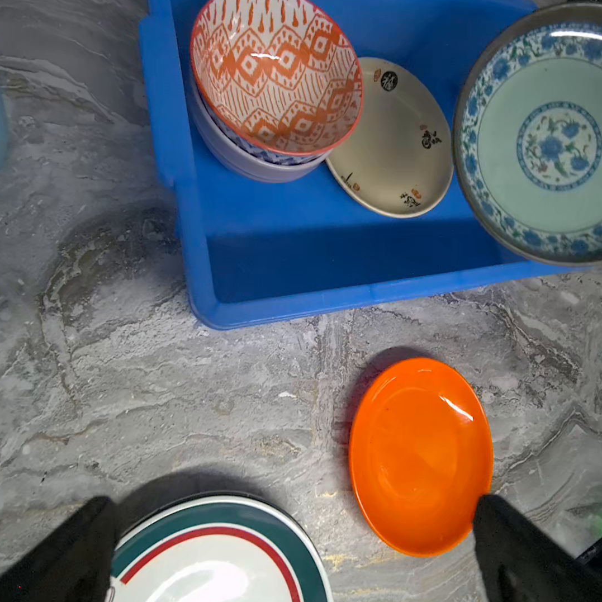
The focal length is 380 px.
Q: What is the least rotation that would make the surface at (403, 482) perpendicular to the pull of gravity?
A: 1°
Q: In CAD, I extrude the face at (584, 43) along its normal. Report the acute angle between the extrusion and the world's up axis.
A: 44°
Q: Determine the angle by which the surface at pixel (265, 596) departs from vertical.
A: 83°
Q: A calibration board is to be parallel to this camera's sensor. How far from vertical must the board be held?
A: 65°
